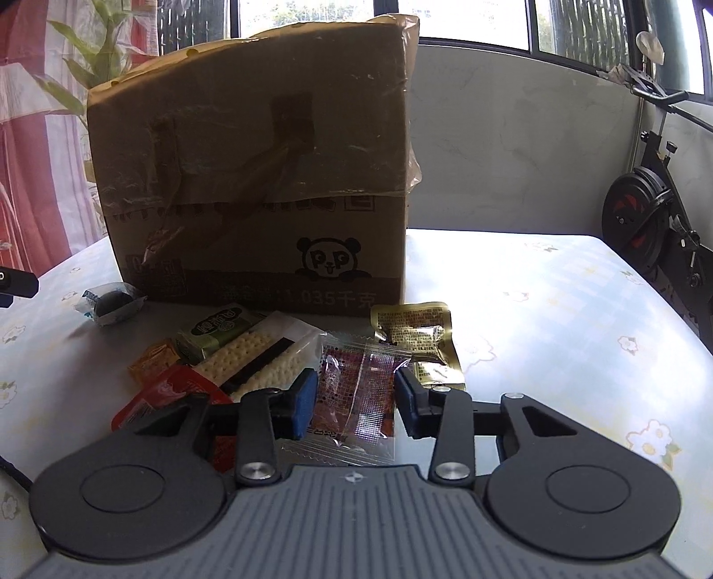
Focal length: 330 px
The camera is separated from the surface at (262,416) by 8 cm.
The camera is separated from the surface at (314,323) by 25 cm.
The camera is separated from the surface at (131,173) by 23 cm.
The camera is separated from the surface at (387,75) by 17 cm.
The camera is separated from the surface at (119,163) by 23 cm.
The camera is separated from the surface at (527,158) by 132 cm.
